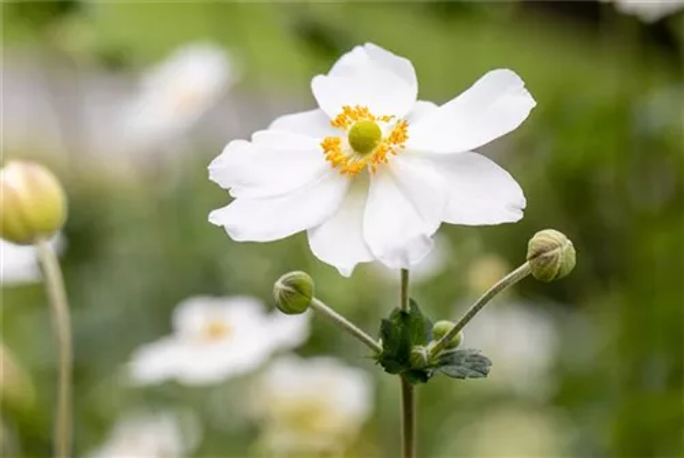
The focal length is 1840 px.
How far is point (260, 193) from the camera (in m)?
0.400
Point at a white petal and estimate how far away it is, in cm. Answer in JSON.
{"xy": [283, 211], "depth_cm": 39.9}
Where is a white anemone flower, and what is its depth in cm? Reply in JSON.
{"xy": [374, 164], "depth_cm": 41.5}
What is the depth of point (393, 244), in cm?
37.8
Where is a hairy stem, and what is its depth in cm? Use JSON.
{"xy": [482, 305], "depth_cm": 37.2}
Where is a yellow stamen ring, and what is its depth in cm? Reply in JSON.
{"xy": [363, 141], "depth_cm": 41.2}
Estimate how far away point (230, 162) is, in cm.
40.2
